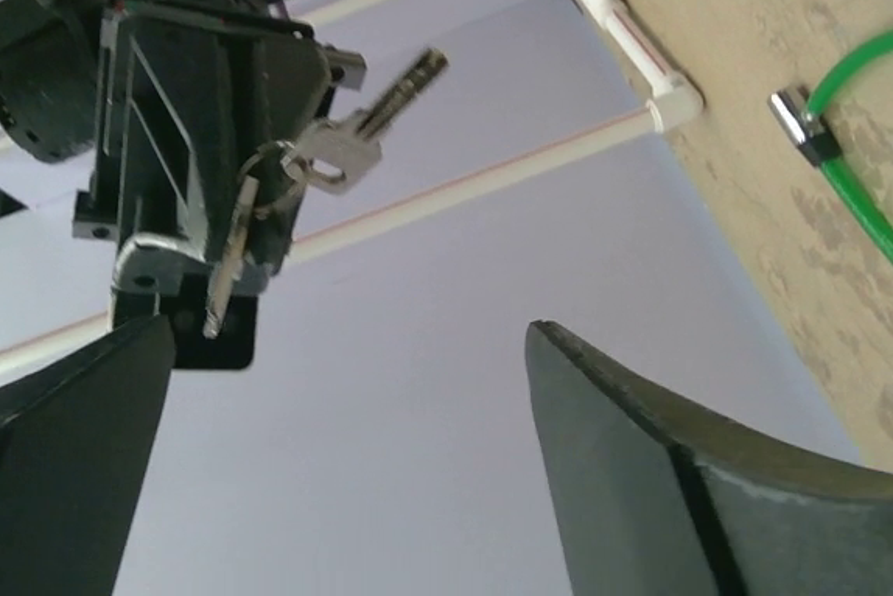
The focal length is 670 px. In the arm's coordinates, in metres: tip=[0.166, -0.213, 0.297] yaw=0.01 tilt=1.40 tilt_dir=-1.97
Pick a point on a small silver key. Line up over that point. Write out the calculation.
Small silver key: at (333, 153)
Spot straight below the gripper: right of the picture
Gap right in the picture ≈ -0.034 m
Gap up in the picture ≈ -0.021 m
Picture right, in the arm's axes = (cos(yaw), sin(yaw)) = (cos(0.01), sin(0.01)) = (1.000, 0.010)
Picture up, in the arm's axes = (-sin(yaw), cos(yaw)) = (-0.010, 1.000)
Move = gap right × picture right + gap up × picture up = -0.034 × (1.000, 0.010) + (-0.021) × (-0.010, 1.000) = (-0.034, -0.021) m
Goal = tip + move = (0.166, -0.213) + (-0.034, -0.021) = (0.132, -0.234) m
Length of the move = √((-0.034)² + (-0.021)²) = 0.040 m
Already lined up (within 0.02 m)? 0.040 ≥ 0.02, so no
